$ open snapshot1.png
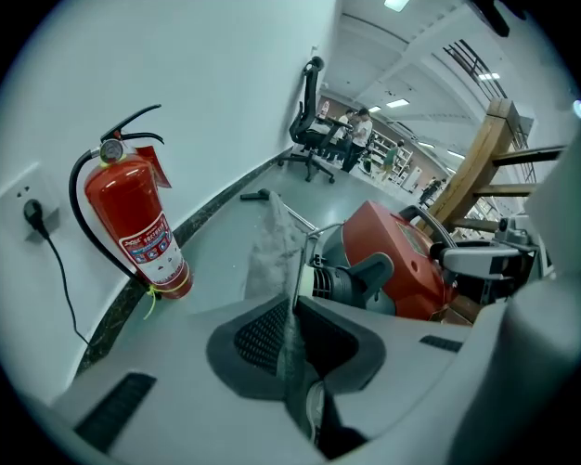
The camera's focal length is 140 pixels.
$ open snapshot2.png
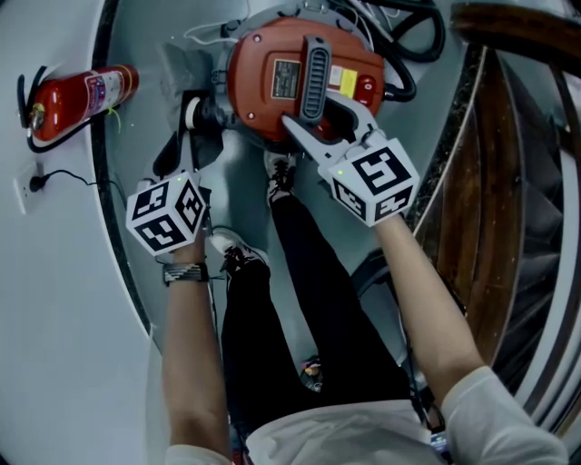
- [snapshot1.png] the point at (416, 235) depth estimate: 18.2 cm
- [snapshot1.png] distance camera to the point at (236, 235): 60.5 cm
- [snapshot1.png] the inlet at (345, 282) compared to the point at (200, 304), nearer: the inlet at (345, 282)
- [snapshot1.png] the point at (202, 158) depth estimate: 43.3 cm
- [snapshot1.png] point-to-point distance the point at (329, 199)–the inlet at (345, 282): 119.8 cm
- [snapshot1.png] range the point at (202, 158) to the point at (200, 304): 50.6 cm
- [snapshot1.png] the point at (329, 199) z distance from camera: 123.2 cm
